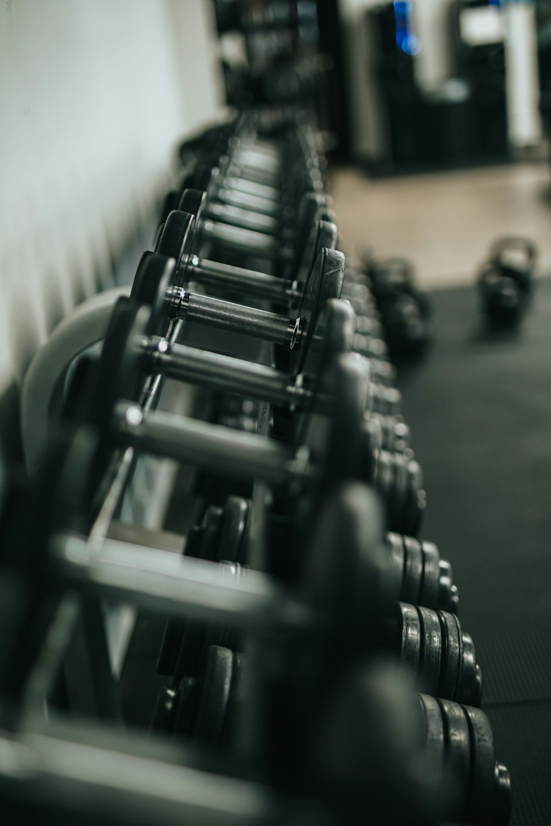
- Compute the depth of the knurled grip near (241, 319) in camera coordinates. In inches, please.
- 48.2 inches
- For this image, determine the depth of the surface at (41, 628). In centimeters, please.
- 79.6 centimeters
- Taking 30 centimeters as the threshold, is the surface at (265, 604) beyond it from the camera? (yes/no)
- yes
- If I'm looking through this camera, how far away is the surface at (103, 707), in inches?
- 53.1 inches
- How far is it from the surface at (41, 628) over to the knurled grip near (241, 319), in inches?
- 19.9 inches
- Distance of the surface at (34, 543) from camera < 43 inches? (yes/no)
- yes
